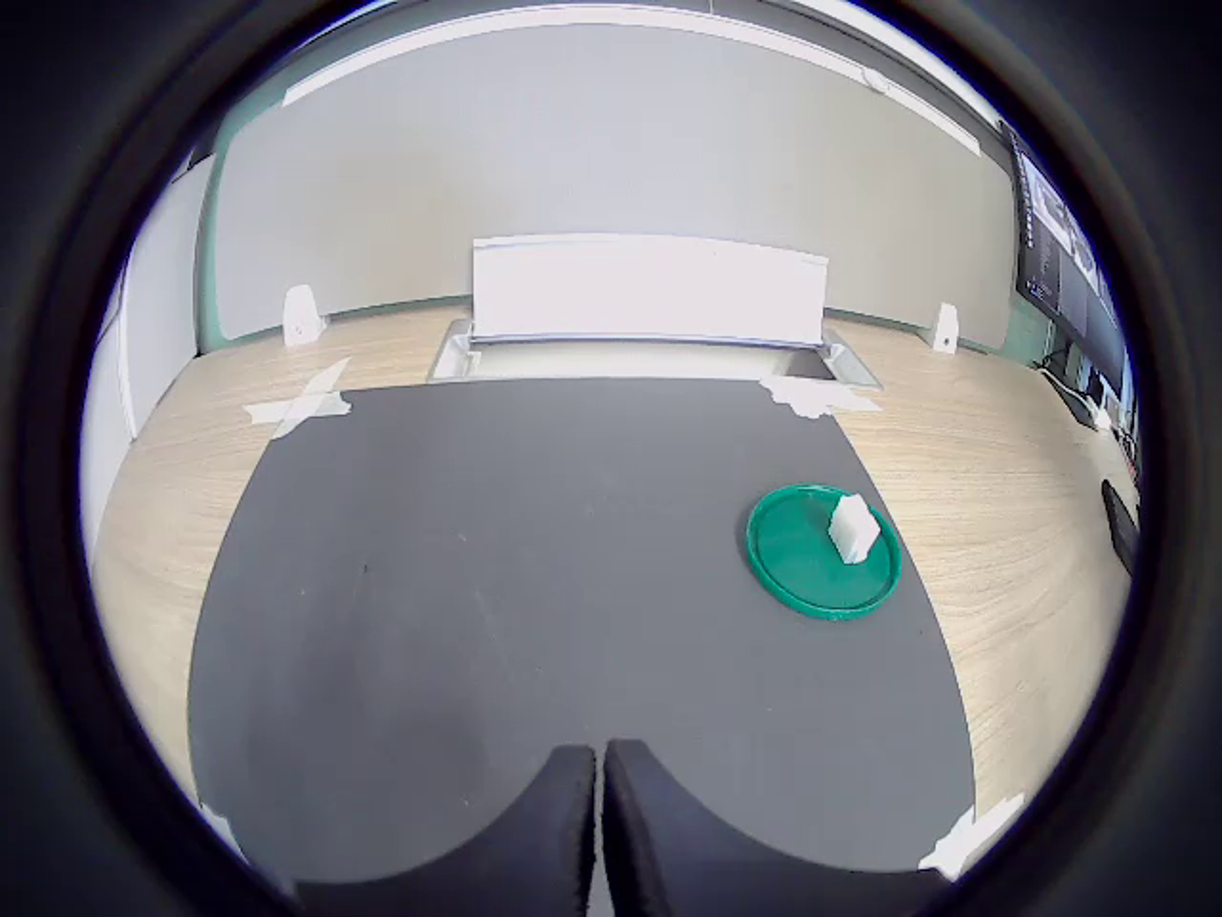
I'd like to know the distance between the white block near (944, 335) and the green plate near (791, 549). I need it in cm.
39.9
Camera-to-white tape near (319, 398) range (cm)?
34.1
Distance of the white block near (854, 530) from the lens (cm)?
23.1
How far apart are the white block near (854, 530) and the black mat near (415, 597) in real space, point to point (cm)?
20.2
